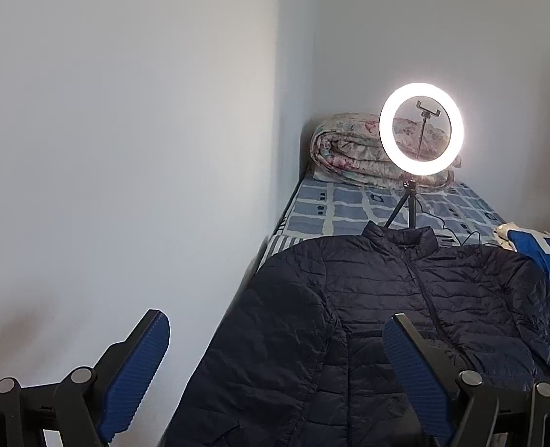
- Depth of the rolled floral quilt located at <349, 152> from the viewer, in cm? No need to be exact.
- 132 centimeters
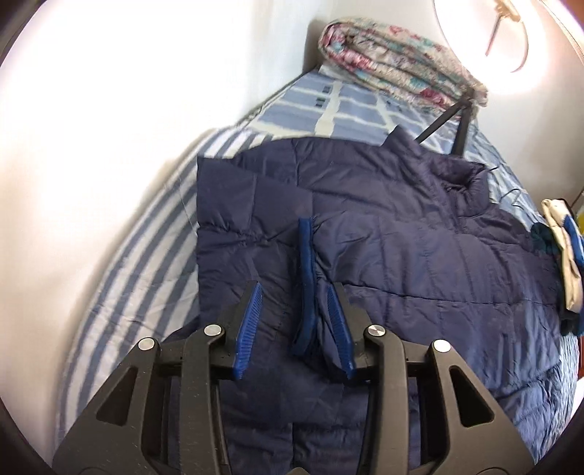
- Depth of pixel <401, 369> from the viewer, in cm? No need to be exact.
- 5 centimeters
